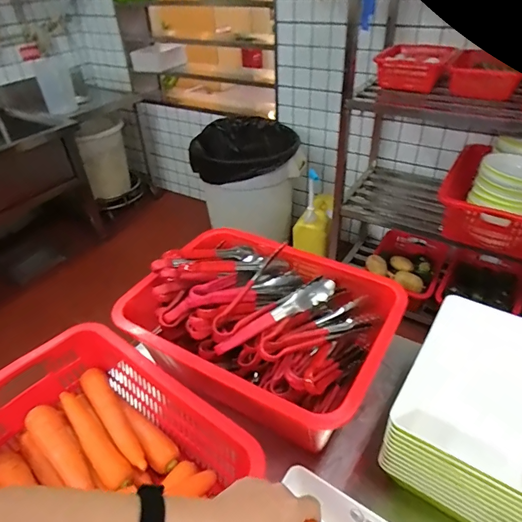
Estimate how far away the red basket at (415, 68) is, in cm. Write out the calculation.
Edges: (373, 58), (447, 64)
Real size ≈ 28.3 cm
Size in pixels = sqrt((447 - 373)^2 + (64 - 58)^2) = 74 px
Focal length ≈ 400 px
Distance from the camera = focal length * real size / size in pixels = 400 * 28.3 / 74 = 153.0 cm
